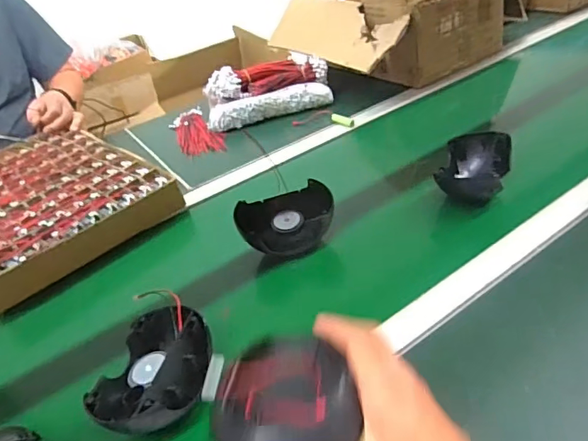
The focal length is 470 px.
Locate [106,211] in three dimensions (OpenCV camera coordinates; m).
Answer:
(-0.281, -0.014, 0.736)

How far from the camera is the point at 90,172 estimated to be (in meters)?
0.84

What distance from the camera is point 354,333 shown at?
35.9 centimetres

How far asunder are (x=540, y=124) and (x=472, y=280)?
101.3 cm

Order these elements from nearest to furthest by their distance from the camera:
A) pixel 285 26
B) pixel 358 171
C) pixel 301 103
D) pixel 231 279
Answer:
pixel 231 279
pixel 358 171
pixel 301 103
pixel 285 26

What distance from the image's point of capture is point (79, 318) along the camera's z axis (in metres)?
0.72

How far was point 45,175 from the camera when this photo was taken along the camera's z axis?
0.87 m

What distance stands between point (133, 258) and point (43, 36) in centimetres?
75.9

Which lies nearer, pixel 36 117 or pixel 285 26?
pixel 36 117

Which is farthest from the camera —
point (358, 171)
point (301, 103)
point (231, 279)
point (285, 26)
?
point (285, 26)

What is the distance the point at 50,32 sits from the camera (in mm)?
1208

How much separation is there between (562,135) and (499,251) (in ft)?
3.15

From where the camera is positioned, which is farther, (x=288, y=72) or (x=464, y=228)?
(x=288, y=72)

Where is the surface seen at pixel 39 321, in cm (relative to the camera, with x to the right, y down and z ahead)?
(-36.0, 14.5, 69.9)

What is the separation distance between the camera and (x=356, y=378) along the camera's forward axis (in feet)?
1.10

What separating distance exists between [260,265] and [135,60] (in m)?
1.56

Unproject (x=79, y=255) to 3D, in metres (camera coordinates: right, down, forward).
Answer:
(-0.306, 0.050, 0.702)

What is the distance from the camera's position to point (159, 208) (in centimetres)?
77.1

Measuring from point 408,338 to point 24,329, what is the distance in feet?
1.77

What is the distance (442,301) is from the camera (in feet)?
1.75

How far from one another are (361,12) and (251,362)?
858 mm

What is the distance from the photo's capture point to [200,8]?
2371mm

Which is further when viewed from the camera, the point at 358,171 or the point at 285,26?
the point at 285,26
